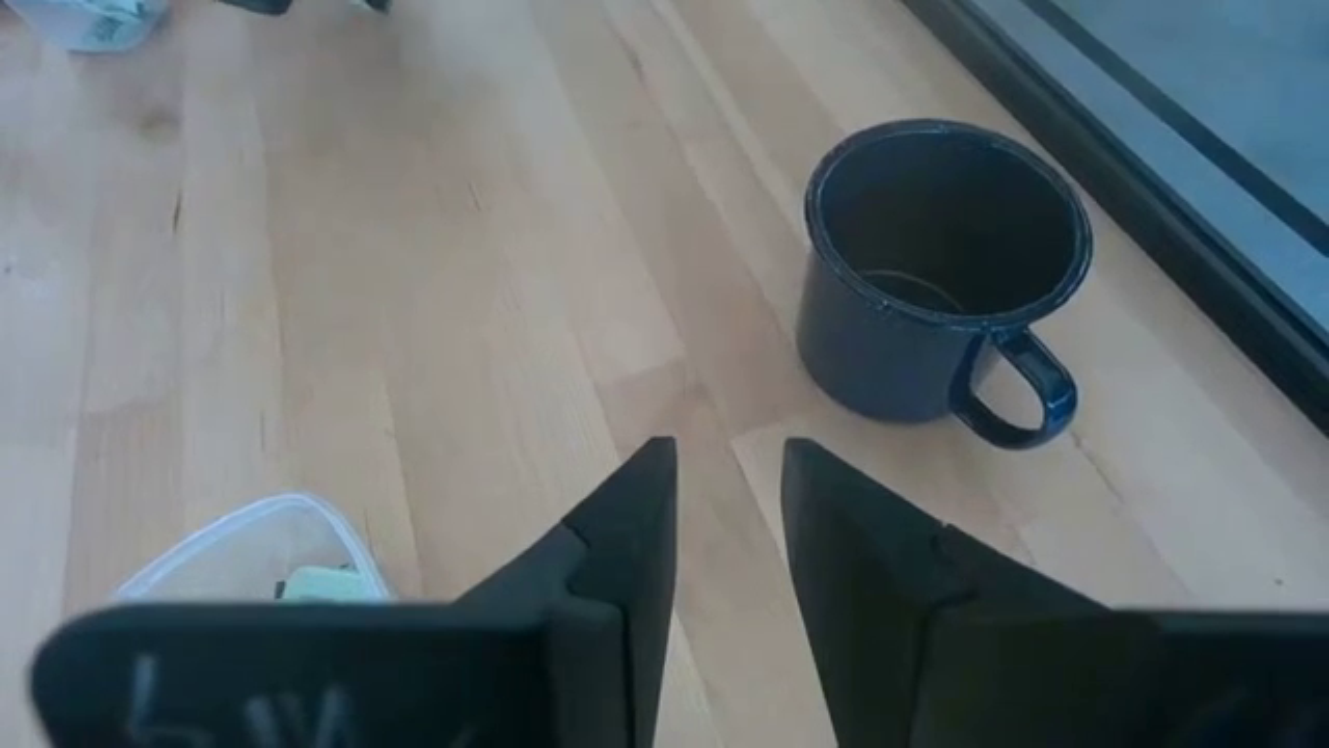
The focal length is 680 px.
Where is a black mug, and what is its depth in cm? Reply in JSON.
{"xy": [945, 271], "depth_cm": 31.6}
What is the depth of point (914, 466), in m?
0.294
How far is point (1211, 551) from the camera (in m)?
0.271
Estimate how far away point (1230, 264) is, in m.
0.319
